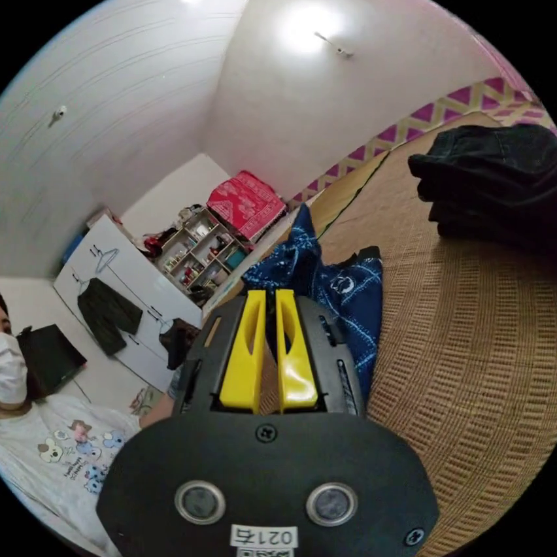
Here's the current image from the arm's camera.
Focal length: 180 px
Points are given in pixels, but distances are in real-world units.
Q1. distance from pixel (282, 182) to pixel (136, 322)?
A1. Close to 2988 mm.

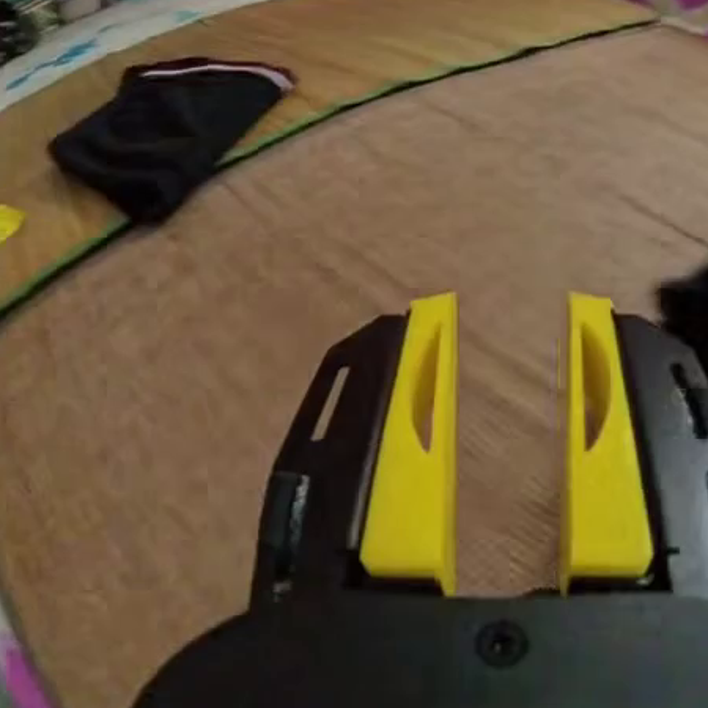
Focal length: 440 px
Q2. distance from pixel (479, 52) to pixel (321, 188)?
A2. Close to 541 mm.

